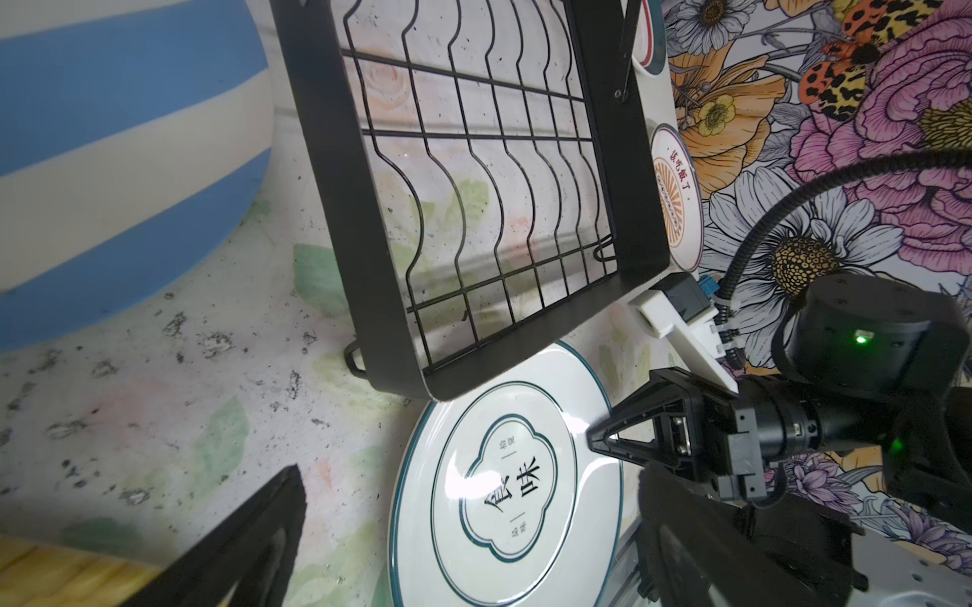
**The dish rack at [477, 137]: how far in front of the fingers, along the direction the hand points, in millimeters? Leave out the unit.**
209

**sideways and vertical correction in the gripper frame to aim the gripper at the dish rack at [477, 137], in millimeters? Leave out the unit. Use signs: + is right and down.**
(6, -70)

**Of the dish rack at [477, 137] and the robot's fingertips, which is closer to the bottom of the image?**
the robot's fingertips

